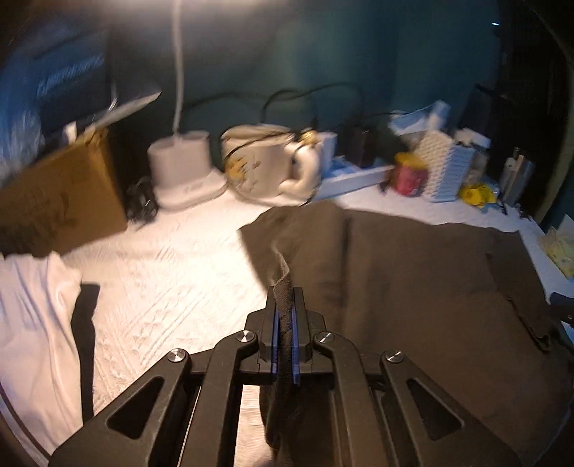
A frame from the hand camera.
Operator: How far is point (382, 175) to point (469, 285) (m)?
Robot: 0.241m
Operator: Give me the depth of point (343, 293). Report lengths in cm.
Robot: 16.7cm
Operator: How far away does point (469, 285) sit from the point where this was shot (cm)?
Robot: 17.6cm
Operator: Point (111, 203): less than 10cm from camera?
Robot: No
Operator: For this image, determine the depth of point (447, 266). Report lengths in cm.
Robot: 19.5cm
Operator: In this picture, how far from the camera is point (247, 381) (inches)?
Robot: 2.5in
